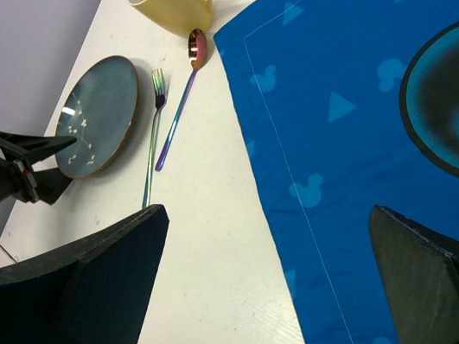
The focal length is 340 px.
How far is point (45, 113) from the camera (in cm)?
71.4
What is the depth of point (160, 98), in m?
0.514
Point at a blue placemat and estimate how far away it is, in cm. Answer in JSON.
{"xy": [344, 138], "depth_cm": 33.7}
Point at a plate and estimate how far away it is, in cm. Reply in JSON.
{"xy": [98, 109], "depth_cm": 58.5}
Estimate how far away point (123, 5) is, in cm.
65.9
